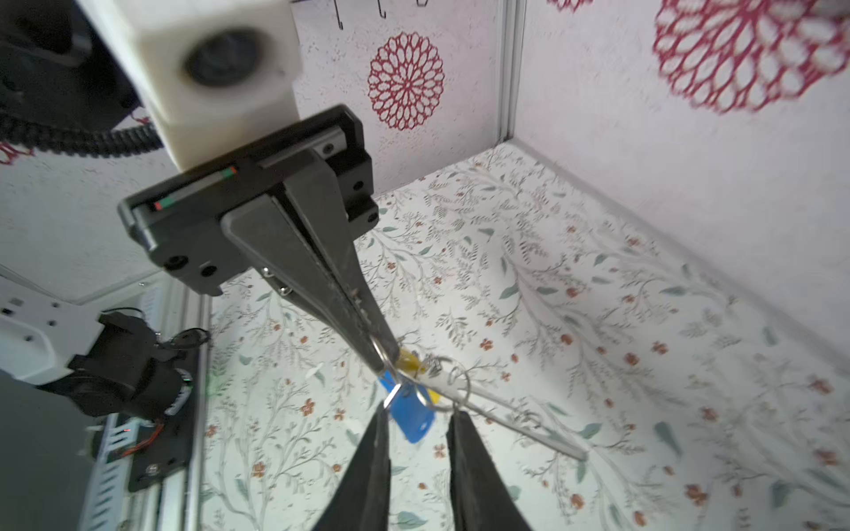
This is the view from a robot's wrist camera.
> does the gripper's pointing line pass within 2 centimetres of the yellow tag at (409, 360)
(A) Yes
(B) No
A
